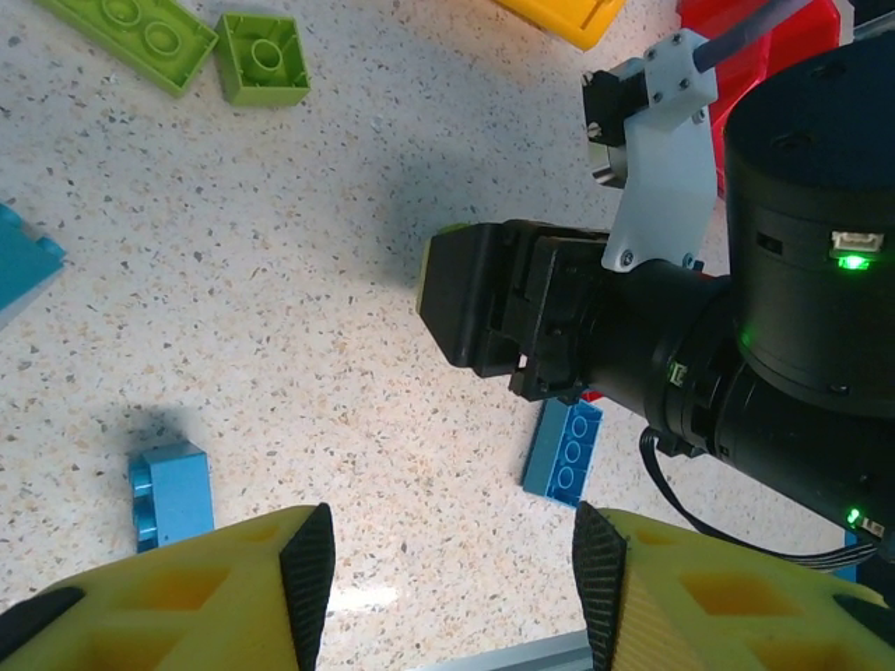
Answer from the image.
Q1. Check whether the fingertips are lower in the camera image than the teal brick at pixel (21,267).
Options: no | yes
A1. yes

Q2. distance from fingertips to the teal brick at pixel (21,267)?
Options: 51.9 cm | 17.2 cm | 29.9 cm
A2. 17.2 cm

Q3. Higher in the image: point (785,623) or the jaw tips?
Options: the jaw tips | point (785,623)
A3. the jaw tips

